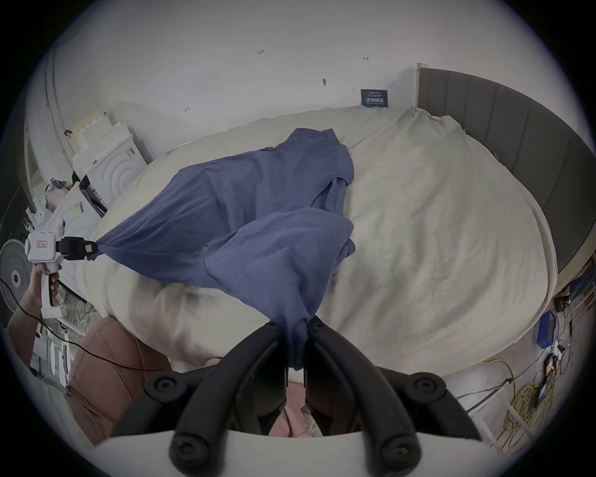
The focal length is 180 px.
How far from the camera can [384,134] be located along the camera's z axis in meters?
0.448

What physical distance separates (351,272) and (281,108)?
1152mm

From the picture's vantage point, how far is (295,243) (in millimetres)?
136

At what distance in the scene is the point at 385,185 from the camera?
315 millimetres

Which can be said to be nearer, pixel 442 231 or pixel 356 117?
pixel 442 231

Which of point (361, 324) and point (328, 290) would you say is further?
point (328, 290)

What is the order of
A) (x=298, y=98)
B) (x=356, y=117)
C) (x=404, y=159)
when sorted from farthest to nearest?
(x=298, y=98)
(x=356, y=117)
(x=404, y=159)

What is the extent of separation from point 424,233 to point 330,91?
1081 mm

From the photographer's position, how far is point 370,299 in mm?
200

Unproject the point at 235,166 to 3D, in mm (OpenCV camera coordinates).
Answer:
(-176, -201, 446)

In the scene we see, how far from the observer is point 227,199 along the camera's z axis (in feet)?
1.118

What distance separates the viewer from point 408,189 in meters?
0.299

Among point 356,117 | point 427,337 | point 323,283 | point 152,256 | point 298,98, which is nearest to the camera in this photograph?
point 323,283

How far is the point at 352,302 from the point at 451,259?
16.9cm

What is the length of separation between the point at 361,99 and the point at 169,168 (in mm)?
1191

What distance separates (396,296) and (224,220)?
1.032 ft

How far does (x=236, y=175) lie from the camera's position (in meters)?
0.411

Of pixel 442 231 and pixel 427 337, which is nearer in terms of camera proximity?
pixel 427 337

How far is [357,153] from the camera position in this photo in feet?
1.287

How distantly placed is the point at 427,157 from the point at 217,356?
0.603 meters

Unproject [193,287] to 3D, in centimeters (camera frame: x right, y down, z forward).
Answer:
(-17.2, 8.0, 25.1)

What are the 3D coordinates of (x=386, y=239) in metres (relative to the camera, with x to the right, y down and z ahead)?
(0.133, 0.001, 0.245)

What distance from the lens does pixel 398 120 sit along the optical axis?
1.727 ft
